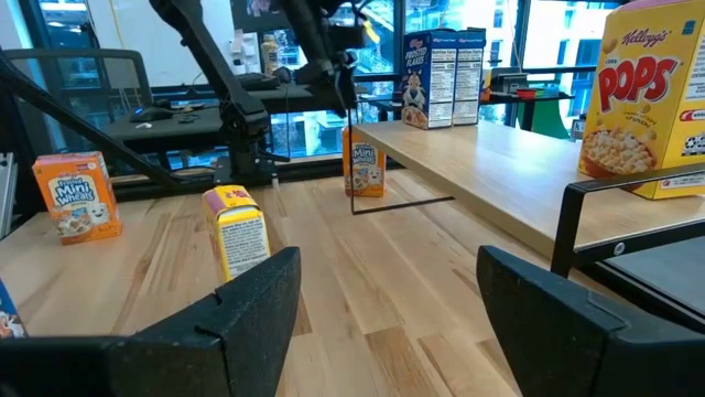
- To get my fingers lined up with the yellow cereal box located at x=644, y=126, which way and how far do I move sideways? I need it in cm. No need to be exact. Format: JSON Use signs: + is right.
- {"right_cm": 18}
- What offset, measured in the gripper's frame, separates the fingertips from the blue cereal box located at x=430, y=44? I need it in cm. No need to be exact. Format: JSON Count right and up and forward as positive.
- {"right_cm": 8, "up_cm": 8, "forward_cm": 39}
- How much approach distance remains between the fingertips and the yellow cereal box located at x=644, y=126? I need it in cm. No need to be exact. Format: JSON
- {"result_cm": 14}
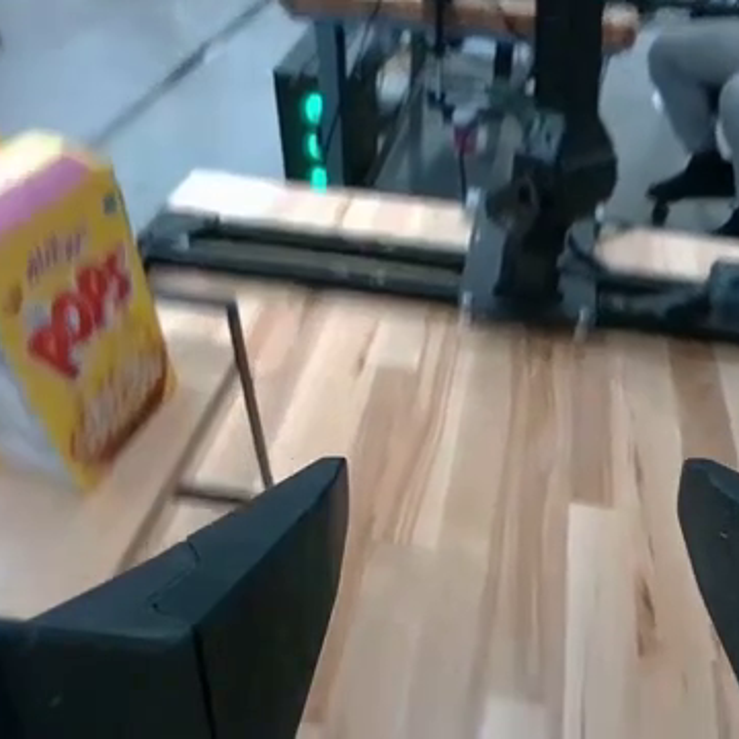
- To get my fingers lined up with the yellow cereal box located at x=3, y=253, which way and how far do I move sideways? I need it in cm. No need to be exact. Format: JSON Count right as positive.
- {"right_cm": -16}
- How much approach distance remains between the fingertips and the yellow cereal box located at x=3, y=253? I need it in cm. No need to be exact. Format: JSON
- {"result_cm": 12}
